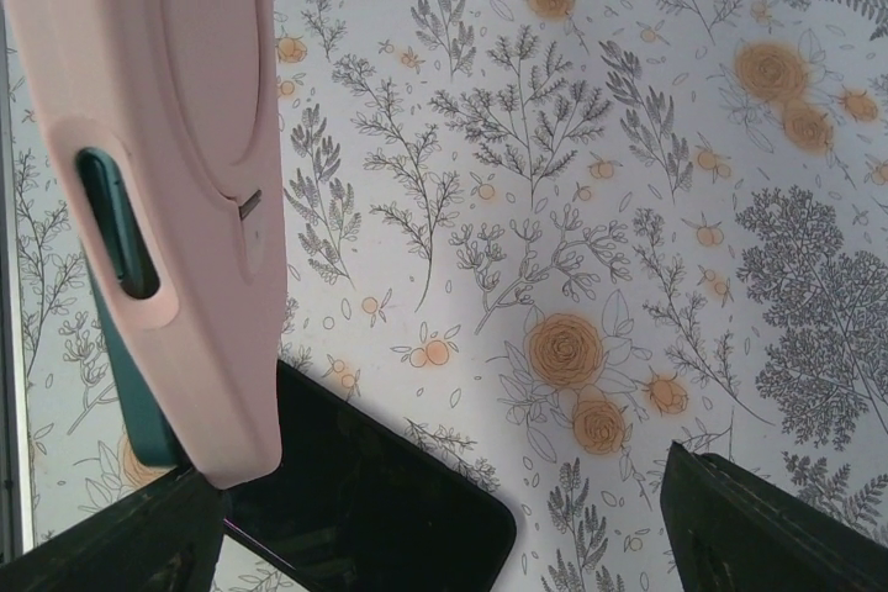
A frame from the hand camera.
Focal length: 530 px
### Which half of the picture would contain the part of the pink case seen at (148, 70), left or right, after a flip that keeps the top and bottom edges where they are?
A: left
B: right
B

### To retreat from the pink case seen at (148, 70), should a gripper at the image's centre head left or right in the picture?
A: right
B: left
A

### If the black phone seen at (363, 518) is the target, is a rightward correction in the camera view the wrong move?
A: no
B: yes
B

